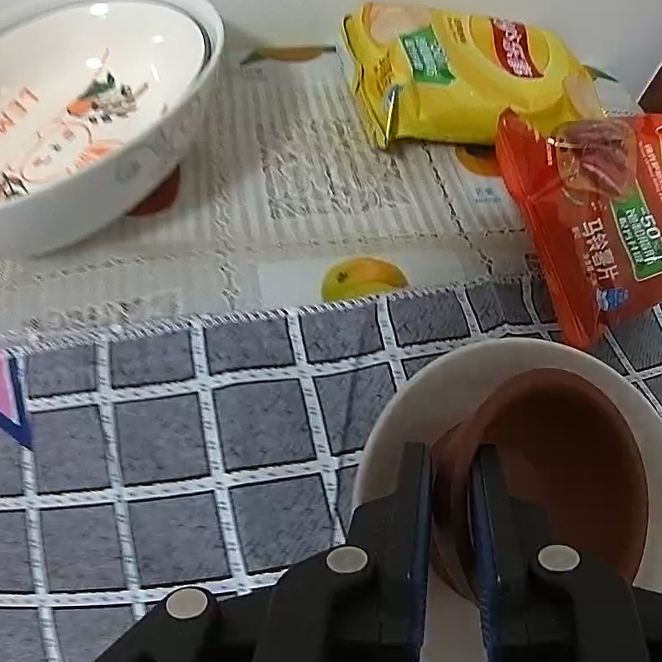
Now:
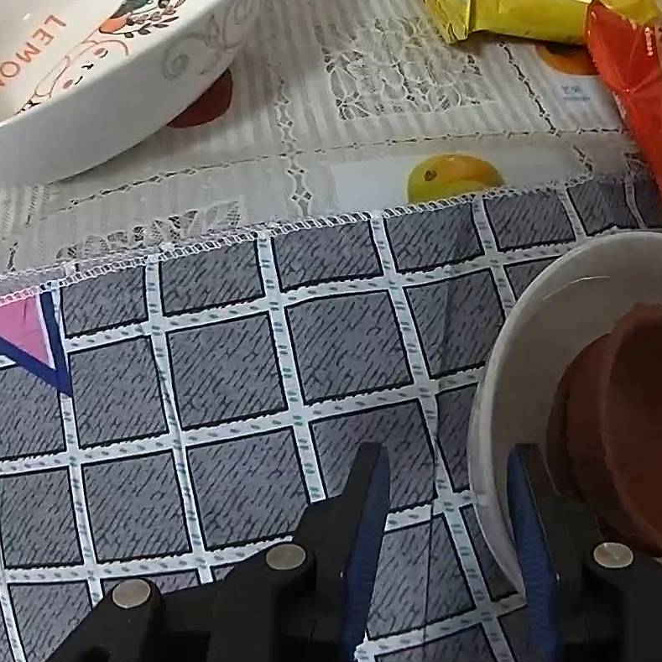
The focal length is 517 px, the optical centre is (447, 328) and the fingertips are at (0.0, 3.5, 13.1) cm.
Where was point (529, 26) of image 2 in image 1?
[448, 132]
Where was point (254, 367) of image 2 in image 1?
[185, 438]
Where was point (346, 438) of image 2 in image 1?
[259, 502]
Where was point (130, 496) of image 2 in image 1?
[78, 538]
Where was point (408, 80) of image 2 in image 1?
[333, 182]
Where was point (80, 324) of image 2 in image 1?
[41, 388]
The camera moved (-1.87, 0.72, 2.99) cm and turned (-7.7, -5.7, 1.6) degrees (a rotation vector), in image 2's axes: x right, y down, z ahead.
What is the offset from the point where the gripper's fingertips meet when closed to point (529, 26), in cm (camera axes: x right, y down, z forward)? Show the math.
Match in image 1: (448, 132)
Lens distortion: too large to triangulate
Depth by eye ≈ 22.9 cm
Right of the camera ≈ 4.2 cm
Down from the camera ≈ -15.4 cm
Offset = (right, down, depth) - fingertips = (4.2, -15.4, 22.9) - (0.0, 3.5, 13.1) = (4.2, -18.9, 9.8) cm
If I closed now, would that point be between the fingertips? no
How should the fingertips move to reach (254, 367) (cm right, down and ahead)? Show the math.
Match in image 1: (185, 438)
Lens distortion: too large to triangulate
Depth by eye ≈ 16.1 cm
Right of the camera ≈ -6.3 cm
Down from the camera ≈ 1.3 cm
Offset = (right, down, depth) - fingertips = (-6.3, 1.3, 16.1) - (0.0, 3.5, 13.1) = (-6.3, -2.2, 3.0) cm
If I closed now, would that point be between the fingertips? no
